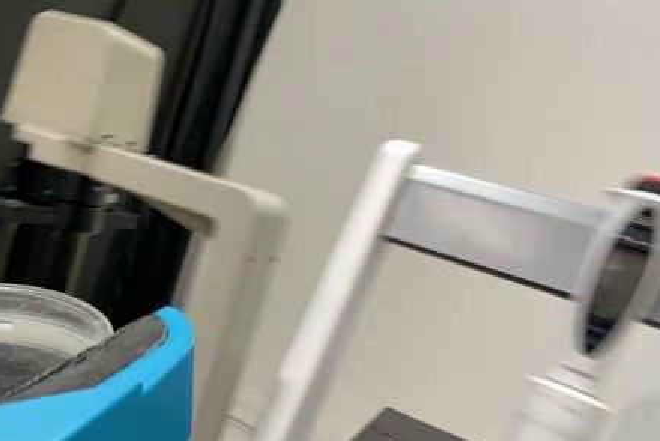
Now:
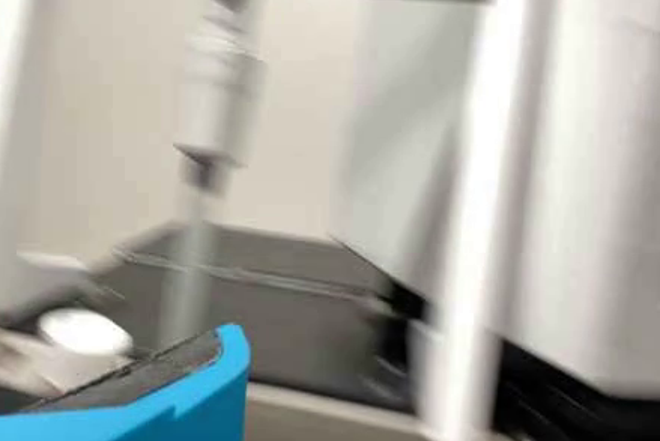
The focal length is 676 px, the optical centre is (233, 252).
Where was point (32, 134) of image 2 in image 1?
[327, 392]
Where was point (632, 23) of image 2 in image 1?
out of view
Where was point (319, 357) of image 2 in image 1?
out of view
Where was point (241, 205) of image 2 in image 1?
[436, 387]
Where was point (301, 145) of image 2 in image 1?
[516, 344]
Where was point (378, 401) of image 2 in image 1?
out of view
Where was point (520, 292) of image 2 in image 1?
out of view
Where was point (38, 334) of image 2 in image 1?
out of view
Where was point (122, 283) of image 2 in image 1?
out of view
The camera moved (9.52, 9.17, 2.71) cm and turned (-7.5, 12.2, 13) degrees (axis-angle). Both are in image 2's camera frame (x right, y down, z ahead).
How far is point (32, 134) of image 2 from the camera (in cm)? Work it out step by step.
In image 1: (327, 392)
Lens distortion: small
Corrected for the turn = (327, 392) rotated by (7.5, -12.2, -13) degrees = (201, 293)
Disparity in x = 201 − 32 = 169 px
Pixels from centre = 201 − 233 = -32 px
Depth = (focal length × move right − pixels from centre × move ahead) / disparity = (676 × 9.52 − (-32) × 2.71) / 169 = (6435.52 − (-86.72)) / 169 = 6522.24 / 169 = 38.6 cm
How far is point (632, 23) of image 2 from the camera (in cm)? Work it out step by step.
In image 1: out of view, so can't triangulate
Estimated depth ≈ 29.5 cm
